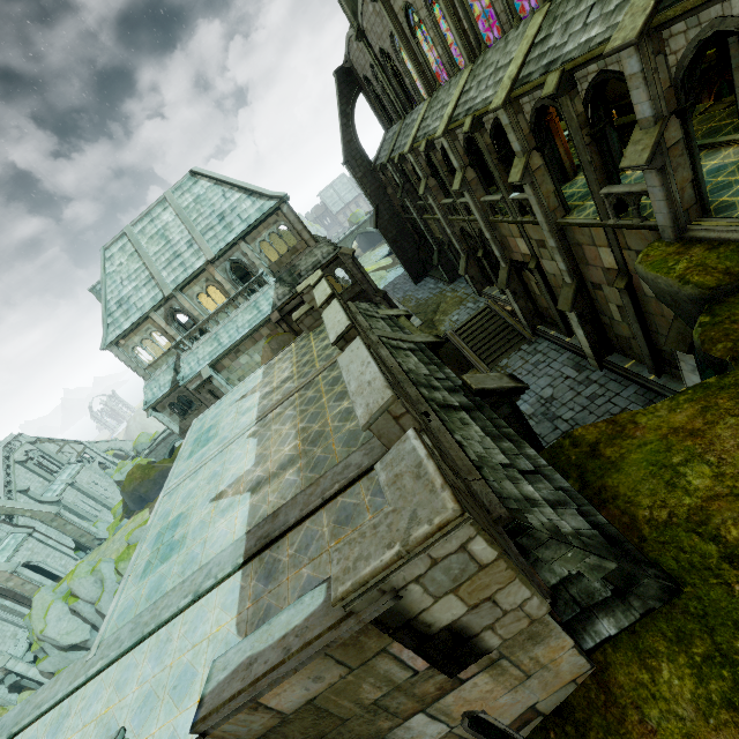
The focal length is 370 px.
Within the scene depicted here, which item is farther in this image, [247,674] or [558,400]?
[558,400]

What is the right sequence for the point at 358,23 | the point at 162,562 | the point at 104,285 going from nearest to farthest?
the point at 162,562
the point at 358,23
the point at 104,285

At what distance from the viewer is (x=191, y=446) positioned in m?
15.0

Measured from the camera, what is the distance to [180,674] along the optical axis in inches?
252

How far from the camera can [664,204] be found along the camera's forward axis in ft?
35.5

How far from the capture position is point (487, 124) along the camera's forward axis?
16.9 meters

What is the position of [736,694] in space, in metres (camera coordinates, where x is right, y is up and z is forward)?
(3.76, -3.33, 3.79)

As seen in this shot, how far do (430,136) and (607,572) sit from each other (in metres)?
23.8

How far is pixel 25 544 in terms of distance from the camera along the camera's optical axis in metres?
37.9

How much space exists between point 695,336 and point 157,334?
40398mm

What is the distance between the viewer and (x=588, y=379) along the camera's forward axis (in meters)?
20.4

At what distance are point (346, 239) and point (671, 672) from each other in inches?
2685

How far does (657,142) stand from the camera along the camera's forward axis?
32.1ft

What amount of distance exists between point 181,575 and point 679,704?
889 centimetres

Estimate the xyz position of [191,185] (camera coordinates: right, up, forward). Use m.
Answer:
(-14.38, 14.84, 29.78)

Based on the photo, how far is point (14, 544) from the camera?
1457 inches

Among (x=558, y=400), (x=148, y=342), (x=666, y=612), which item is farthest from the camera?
(x=148, y=342)

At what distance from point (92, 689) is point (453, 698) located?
7952 millimetres

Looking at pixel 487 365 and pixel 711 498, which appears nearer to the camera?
pixel 711 498

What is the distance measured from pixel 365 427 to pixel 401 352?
21.4ft

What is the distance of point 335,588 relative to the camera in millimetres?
3289

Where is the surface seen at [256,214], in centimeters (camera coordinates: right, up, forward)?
(-865, 1193, 2838)

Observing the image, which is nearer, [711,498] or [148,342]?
[711,498]
